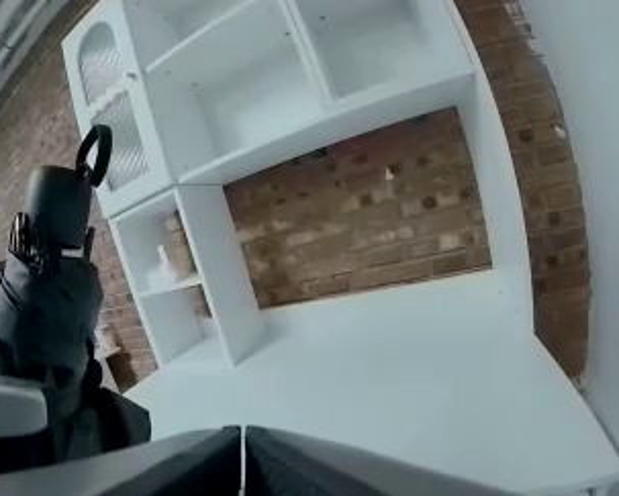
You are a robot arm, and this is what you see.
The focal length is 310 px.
<question>Distance of the surface at [170, 243] from the lens (centimetres)? No need to be exact. Say it as you would aloud.</question>
<answer>one hundred seven centimetres</answer>
<question>So how far away from us is the surface at [207, 137] in this picture (centimetres)? No need to be exact. Say it as you would aloud.</question>
<answer>ninety-five centimetres</answer>
<question>Could you estimate how far the surface at [313, 127] is from the camera (centimetres)? No need to be exact. Say it as you would aloud.</question>
<answer>sixty-seven centimetres</answer>
<question>How far is the surface at [64, 156] from me, looking through this camera (centimetres)? No need to be exact. Say it as you would aloud.</question>
<answer>one hundred twenty-eight centimetres</answer>
<question>Estimate the camera's range to the surface at [154, 307]. In centimetres, please. No need to be exact. Say it as you would aloud.</question>
<answer>ninety-one centimetres</answer>
